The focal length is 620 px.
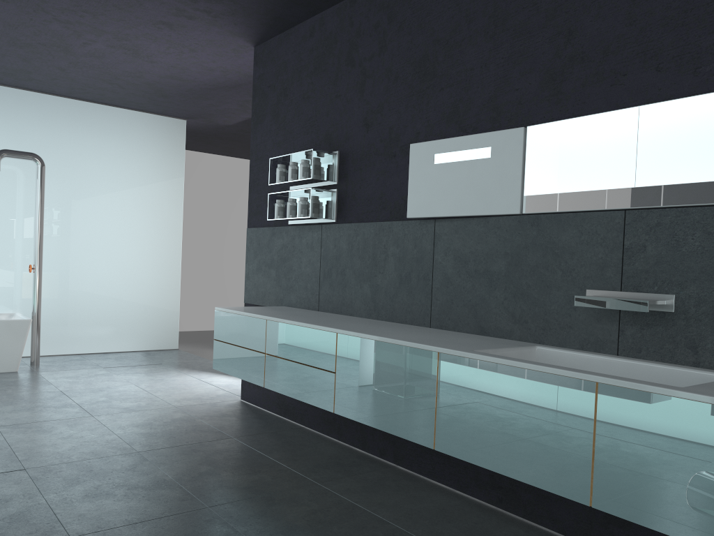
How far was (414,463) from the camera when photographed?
454 centimetres

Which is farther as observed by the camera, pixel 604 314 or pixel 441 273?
pixel 441 273

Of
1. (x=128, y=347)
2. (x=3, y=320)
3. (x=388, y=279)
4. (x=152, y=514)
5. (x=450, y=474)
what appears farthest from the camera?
(x=128, y=347)

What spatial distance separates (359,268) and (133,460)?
225 centimetres

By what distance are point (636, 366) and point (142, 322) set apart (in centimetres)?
829

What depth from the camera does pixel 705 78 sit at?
9.81 feet

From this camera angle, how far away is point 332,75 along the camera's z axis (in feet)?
17.9

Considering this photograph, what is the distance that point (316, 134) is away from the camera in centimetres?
563

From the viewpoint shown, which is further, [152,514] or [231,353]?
[231,353]

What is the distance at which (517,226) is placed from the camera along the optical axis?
12.5ft

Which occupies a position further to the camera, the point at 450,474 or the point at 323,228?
the point at 323,228

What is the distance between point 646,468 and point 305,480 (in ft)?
8.13

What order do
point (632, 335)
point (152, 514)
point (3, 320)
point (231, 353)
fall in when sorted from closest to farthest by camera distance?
point (632, 335)
point (152, 514)
point (231, 353)
point (3, 320)

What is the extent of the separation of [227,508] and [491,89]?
3.12 metres

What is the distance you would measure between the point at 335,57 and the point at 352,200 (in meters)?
1.31

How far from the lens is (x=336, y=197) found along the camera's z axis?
535 cm

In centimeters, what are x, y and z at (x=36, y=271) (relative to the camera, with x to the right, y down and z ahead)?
(-425, -14, 820)

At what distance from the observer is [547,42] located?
12.1ft

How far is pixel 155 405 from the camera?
6.31 meters

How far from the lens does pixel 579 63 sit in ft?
11.6

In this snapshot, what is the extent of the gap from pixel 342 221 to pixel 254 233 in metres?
1.54

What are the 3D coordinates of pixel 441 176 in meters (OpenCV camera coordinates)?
(0.58, -0.72, 4.24)

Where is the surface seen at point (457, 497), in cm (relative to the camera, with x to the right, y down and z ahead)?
(66, 143, 409)
